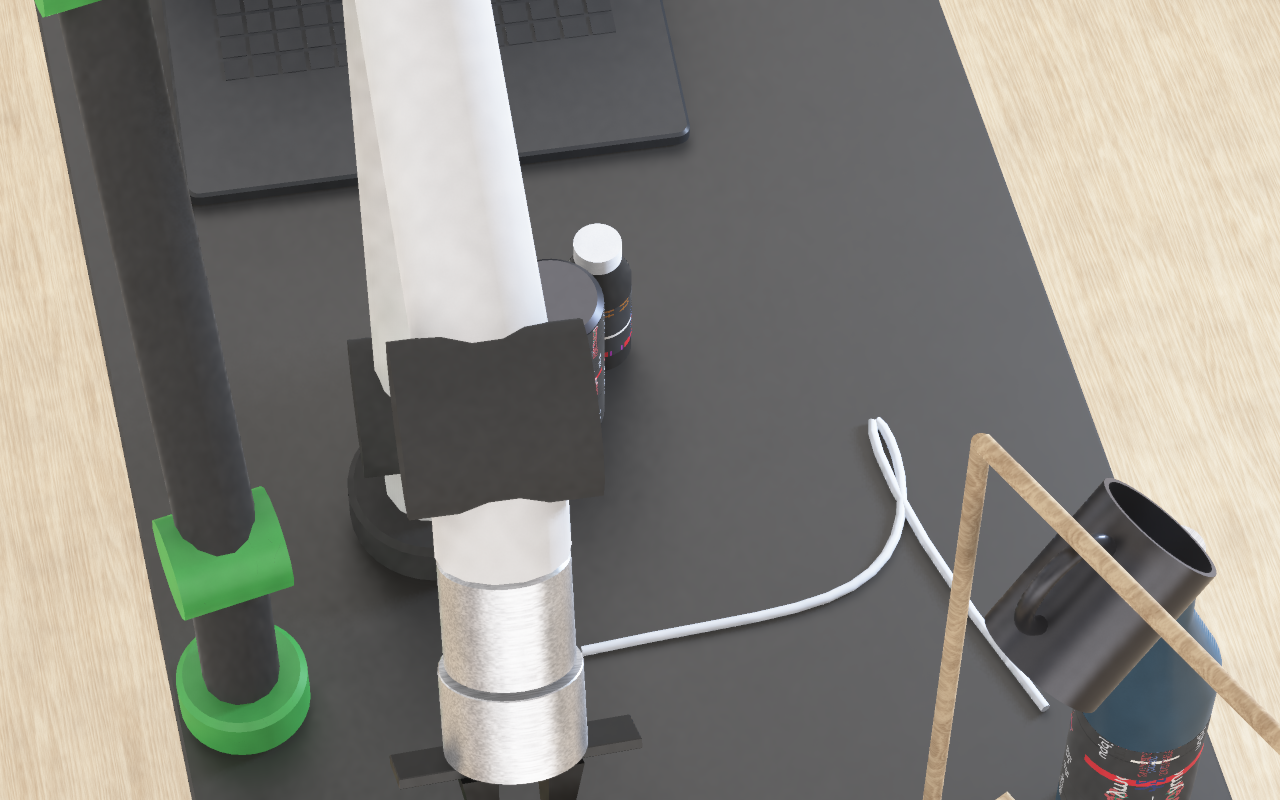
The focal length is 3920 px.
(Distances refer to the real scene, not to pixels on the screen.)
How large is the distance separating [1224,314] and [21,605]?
1.142 m

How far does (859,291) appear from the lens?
8.295 feet

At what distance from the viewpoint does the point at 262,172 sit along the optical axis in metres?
2.565

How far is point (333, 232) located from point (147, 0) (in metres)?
0.601

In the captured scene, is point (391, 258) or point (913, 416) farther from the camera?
point (913, 416)

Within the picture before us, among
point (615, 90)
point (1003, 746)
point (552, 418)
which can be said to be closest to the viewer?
point (552, 418)

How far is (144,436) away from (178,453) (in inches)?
13.04

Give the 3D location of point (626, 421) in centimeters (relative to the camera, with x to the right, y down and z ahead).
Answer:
(-0.9, 1.4, 247.0)

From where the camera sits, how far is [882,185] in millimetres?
2577

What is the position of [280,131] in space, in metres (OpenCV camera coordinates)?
(-0.237, -0.177, 2.585)

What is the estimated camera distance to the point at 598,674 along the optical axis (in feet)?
7.761

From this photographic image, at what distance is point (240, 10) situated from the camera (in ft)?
8.672

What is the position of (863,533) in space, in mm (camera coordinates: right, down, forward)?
(138, 83, 2424)

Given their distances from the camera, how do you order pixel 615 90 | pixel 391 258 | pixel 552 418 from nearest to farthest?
1. pixel 552 418
2. pixel 391 258
3. pixel 615 90

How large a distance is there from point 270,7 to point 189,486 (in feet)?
1.915

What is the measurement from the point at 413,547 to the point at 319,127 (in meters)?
0.350

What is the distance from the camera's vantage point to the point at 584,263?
241.1cm

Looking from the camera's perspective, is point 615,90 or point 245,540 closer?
point 245,540

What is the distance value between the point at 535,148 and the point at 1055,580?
795mm

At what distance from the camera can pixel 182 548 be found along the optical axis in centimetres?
218.4

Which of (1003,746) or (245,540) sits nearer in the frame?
(245,540)

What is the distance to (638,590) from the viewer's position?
2.399m

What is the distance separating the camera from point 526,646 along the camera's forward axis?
1.830 metres
